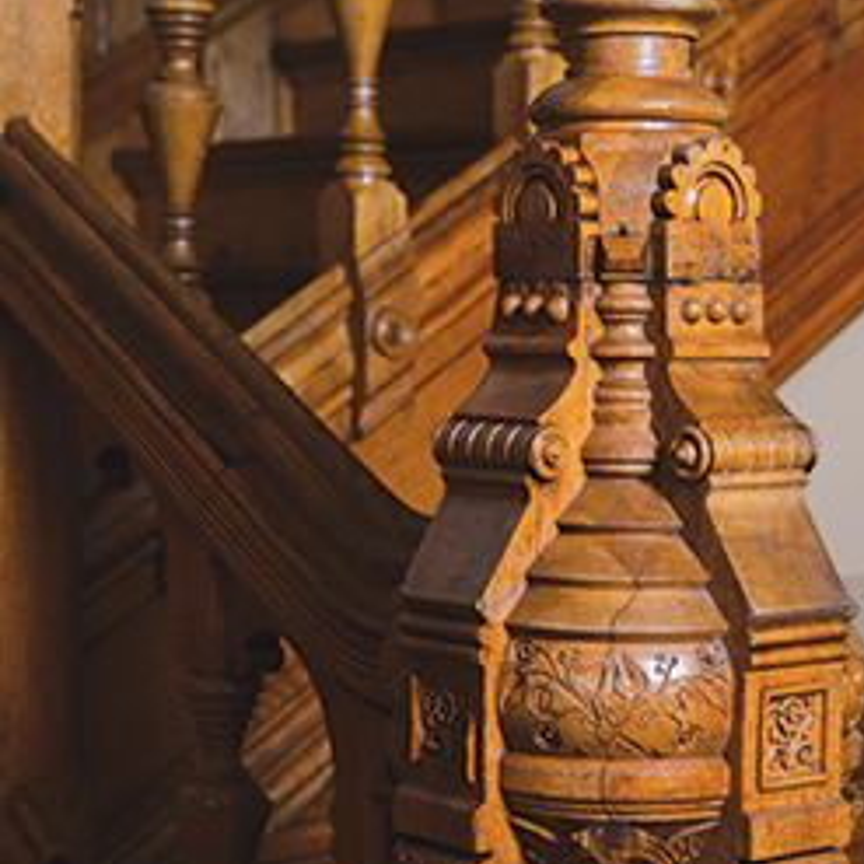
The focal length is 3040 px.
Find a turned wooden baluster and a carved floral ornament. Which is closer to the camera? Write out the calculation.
Turned wooden baluster: at (365, 22), depth: about 275.8 cm
Carved floral ornament: at (617, 701), depth: about 175.3 cm
Compare the depths: 175.3 < 275.8
Closer to the camera: carved floral ornament
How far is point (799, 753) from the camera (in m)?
1.80
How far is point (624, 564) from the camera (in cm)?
179.3
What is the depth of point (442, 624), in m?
1.81
